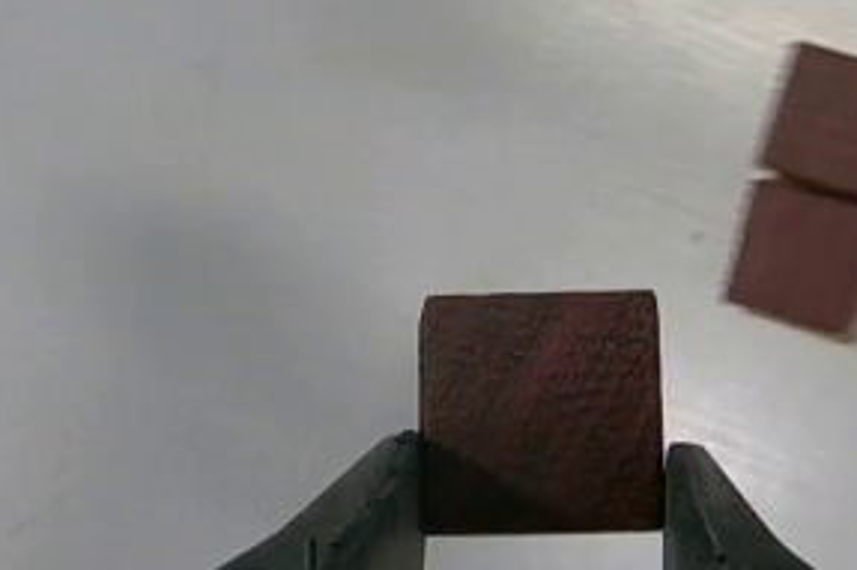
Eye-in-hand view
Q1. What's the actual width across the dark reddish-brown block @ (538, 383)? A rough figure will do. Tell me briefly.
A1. 3 centimetres, roughly.

